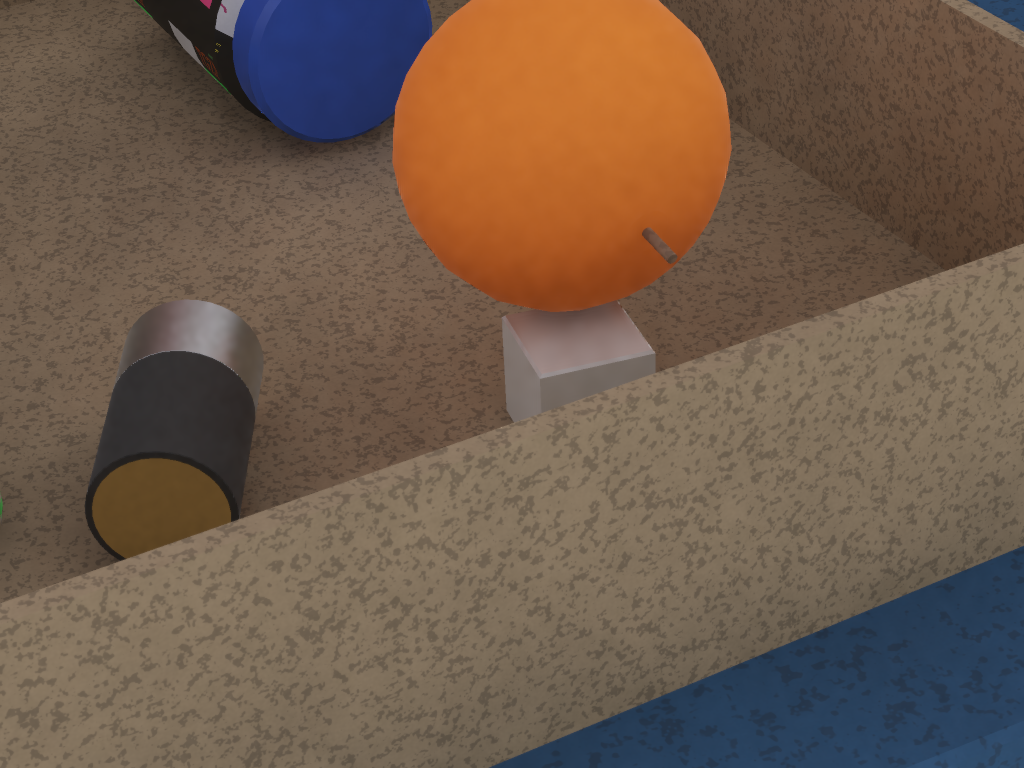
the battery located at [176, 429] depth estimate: 48.8 cm.
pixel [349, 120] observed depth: 65.3 cm.
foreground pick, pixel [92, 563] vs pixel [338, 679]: Pixel [338, 679].
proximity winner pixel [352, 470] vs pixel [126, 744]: Pixel [126, 744].
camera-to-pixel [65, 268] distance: 61.0 cm.
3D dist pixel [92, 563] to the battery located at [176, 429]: 3.9 cm.
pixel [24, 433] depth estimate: 54.7 cm.
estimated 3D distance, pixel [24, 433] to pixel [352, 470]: 8.2 cm.
